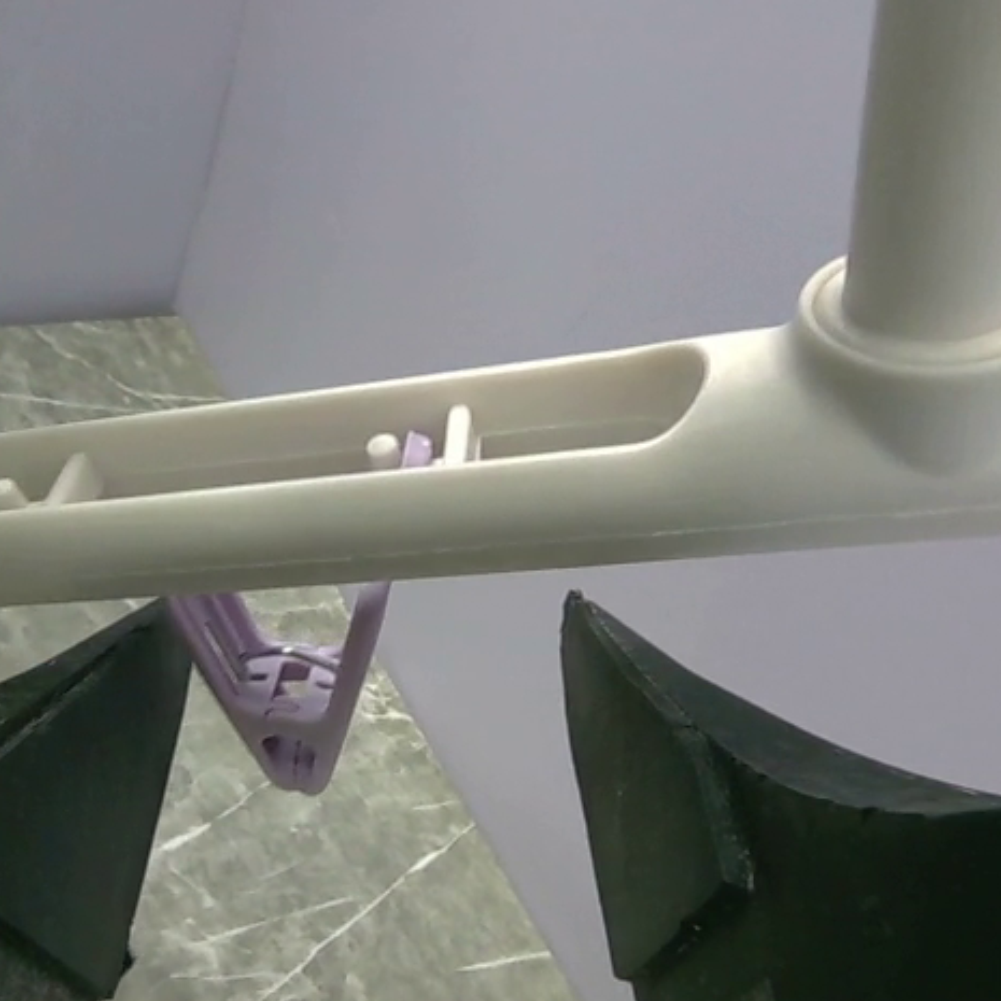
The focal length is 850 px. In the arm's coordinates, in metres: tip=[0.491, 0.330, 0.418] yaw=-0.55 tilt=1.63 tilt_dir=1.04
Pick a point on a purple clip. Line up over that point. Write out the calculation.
Purple clip: at (289, 689)
Going straight down, the gripper lands: below the picture
Error right in the picture ≈ -0.013 m
Error up in the picture ≈ -0.017 m (measured in the arm's xy plane; from this camera angle, the point appears above the landing spot)
Picture right, in the arm's axes = (cos(yaw), sin(yaw)) = (cos(-0.55), sin(-0.55)) = (0.853, -0.523)
Picture up, in the arm's axes = (-sin(yaw), cos(yaw)) = (0.523, 0.853)
Move = error right * picture right + error up * picture up = -0.013 * (0.853, -0.523) + (-0.017) * (0.523, 0.853) = (-0.020, -0.008) m
New position = tip + move = (0.491, 0.330) + (-0.020, -0.008) = (0.471, 0.322) m
Distance to move = sqrt((-0.020)^2 + (-0.008)^2) = 0.022 m
Already lined up (within 0.02 m)? 0.022 >= 0.02, so no
